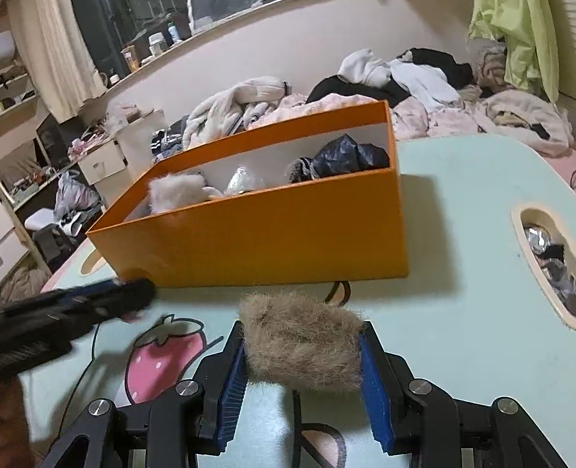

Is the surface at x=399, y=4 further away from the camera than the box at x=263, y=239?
Yes
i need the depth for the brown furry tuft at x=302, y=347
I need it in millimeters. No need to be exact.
95 mm
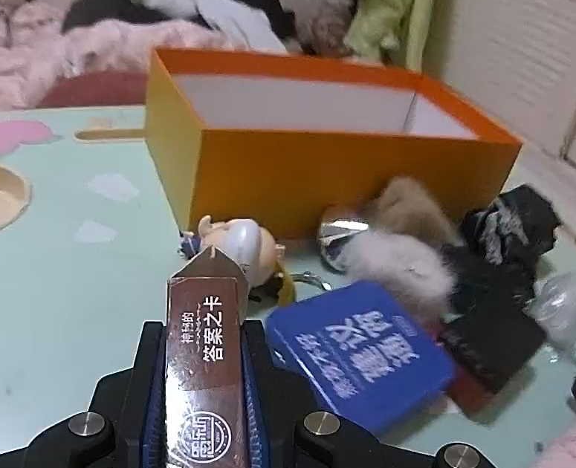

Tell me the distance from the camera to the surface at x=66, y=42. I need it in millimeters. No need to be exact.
577 mm
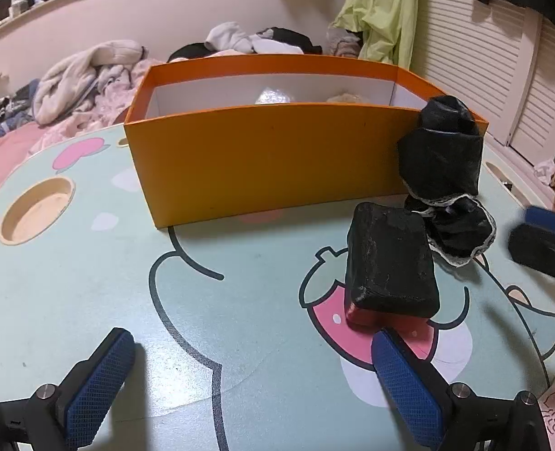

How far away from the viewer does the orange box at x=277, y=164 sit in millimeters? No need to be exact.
154 mm
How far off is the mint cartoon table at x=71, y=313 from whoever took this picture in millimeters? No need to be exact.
112 mm
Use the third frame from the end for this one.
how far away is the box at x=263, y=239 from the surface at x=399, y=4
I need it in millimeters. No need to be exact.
1196 mm
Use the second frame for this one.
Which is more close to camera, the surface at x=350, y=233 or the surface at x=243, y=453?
The surface at x=243, y=453
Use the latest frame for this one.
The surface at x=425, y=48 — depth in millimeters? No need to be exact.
829 mm
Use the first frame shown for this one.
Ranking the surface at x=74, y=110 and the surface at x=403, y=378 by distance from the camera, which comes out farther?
The surface at x=74, y=110
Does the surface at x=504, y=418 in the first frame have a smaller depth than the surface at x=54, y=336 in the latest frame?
Yes
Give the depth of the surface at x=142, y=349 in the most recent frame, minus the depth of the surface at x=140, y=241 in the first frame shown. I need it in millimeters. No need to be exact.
-78 mm
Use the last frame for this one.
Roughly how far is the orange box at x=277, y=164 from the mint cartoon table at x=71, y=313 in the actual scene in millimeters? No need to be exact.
139 mm
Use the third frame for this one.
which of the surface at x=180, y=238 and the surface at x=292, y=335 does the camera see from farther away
The surface at x=180, y=238
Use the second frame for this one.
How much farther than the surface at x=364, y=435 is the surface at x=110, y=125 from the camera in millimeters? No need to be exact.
251 mm
